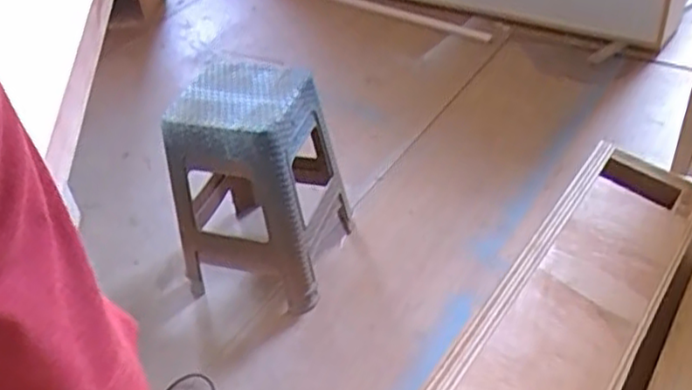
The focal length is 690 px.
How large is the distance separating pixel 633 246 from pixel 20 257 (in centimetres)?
48.0

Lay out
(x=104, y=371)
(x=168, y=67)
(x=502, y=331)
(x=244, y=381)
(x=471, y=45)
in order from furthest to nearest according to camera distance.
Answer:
(x=168, y=67), (x=471, y=45), (x=244, y=381), (x=502, y=331), (x=104, y=371)

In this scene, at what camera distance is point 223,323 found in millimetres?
1677

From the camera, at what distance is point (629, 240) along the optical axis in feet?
1.885

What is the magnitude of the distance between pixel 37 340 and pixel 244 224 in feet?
5.715

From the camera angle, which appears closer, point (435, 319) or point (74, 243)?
point (74, 243)

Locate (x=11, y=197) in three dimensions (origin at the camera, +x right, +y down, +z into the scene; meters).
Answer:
(-0.120, 0.001, 0.248)

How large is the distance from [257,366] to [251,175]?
0.438 meters

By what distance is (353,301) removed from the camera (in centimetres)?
167.3

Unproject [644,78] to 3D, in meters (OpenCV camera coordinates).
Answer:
(0.615, -0.240, 1.424)

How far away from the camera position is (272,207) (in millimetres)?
1497

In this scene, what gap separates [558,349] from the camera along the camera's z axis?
517 mm

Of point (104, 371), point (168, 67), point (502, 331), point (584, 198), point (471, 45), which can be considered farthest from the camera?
point (168, 67)

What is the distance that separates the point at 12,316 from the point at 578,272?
441mm

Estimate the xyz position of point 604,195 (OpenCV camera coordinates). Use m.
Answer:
(0.226, 0.000, 0.604)

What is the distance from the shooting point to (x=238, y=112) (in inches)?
58.43

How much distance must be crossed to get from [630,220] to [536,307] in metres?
0.127

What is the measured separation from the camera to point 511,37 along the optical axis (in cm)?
165.5

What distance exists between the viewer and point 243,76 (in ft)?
5.474

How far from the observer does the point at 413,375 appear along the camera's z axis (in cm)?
146.4

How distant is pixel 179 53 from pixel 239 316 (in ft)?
5.075

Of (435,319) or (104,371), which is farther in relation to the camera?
(435,319)

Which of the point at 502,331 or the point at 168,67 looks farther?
the point at 168,67
